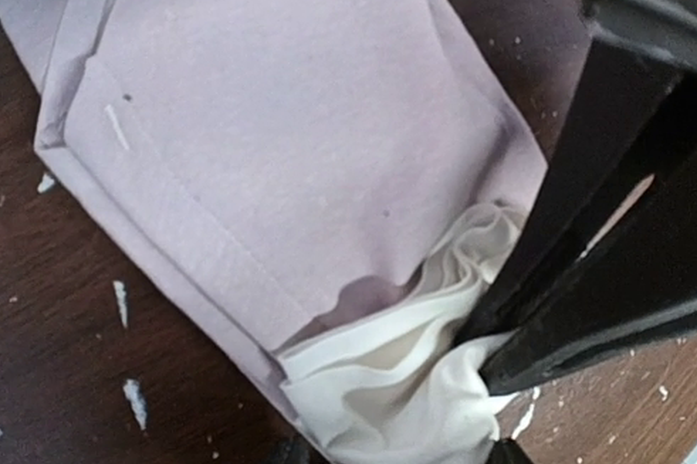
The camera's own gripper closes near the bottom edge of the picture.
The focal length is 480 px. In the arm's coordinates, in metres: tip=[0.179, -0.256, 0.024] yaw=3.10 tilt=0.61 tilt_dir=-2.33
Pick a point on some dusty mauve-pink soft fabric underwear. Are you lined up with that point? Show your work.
Dusty mauve-pink soft fabric underwear: pixel (281, 115)
Where the gripper would land, going straight down: (398, 457)
Offset right in the image ≈ -0.021 m
Offset up in the image ≈ 0.074 m
Image right, in the arm's axes = (cos(yaw), sin(yaw)) = (cos(3.10), sin(3.10)) = (-0.999, 0.042)
Image up, in the arm's axes = (-sin(yaw), cos(yaw)) = (-0.042, -0.999)
Move = offset right × image right + offset up × image up = -0.021 × (-0.999, 0.042) + 0.074 × (-0.042, -0.999) = (0.018, -0.075) m
Goal = tip + move = (0.179, -0.256) + (0.018, -0.075) = (0.197, -0.331) m
Length of the move = √(0.018² + (-0.075)²) = 0.077 m
Lined up (within 0.02 m)? 0.077 ≥ 0.02, so no
